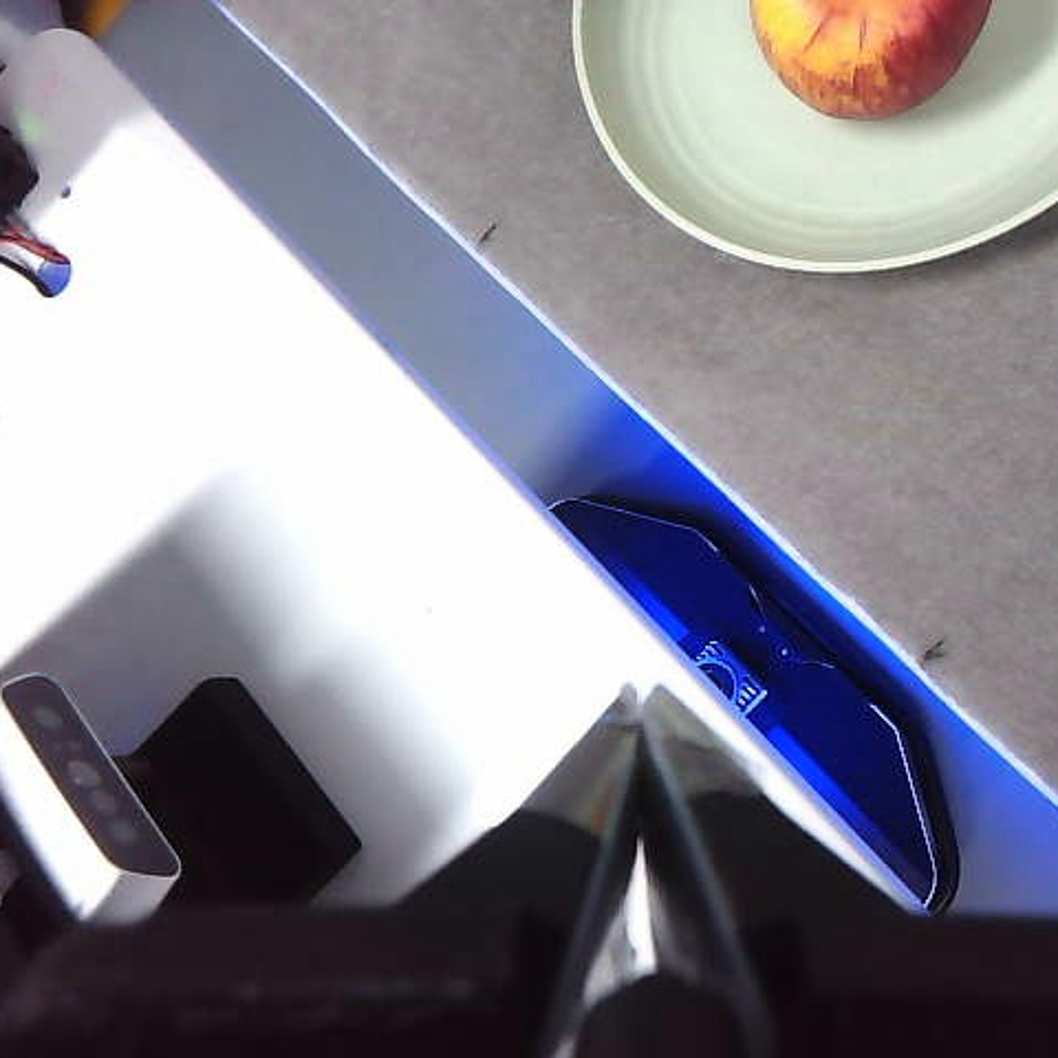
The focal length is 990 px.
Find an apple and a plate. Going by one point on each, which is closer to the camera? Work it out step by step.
Apple: at (854, 56), depth: about 29.4 cm
Plate: at (785, 186), depth: about 33.9 cm
Compare the depths: 29.4 < 33.9
Closer to the camera: apple
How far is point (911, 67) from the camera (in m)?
0.295
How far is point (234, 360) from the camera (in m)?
0.394
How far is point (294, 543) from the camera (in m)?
0.377
